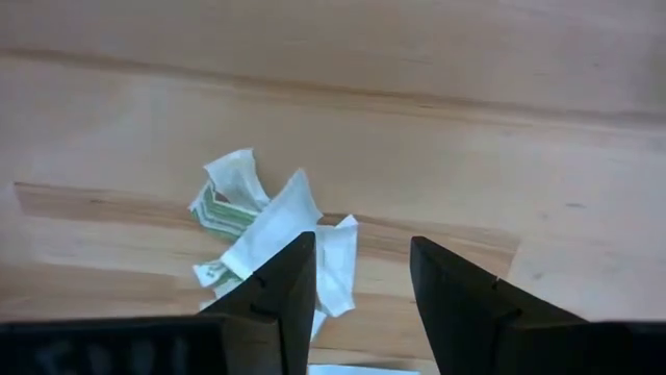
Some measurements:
point (135, 168) depth estimate (cm) = 14.7
real distance point (241, 104) to point (640, 298) (cm) = 22.0
depth of point (543, 147) (cm) = 14.3
point (128, 34) camera range (cm) = 12.7
camera-nearest of point (640, 298) and point (633, 165) = point (633, 165)
Euclidean point (271, 48)–point (135, 168) (cm) = 8.0
depth of point (241, 104) (cm) = 13.7
3D dist point (633, 165) to point (543, 147) (cm) = 4.2
